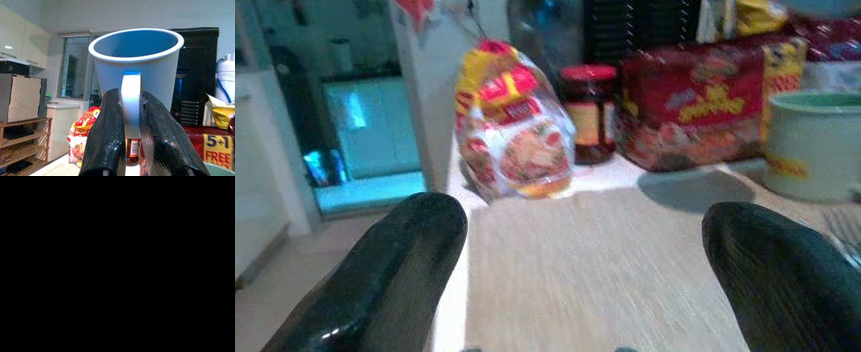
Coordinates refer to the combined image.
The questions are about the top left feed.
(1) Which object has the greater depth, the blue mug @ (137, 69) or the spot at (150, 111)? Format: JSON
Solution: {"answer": "blue mug @ (137, 69)"}
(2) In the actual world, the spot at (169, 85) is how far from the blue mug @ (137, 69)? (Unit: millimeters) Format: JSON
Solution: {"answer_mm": 41}
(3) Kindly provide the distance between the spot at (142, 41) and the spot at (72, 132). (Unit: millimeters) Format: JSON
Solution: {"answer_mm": 301}
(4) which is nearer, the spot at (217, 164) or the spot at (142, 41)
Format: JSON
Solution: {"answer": "spot at (142, 41)"}
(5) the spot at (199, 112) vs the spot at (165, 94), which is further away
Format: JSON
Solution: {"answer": "spot at (199, 112)"}
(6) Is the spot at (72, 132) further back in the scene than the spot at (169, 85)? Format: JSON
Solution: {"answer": true}
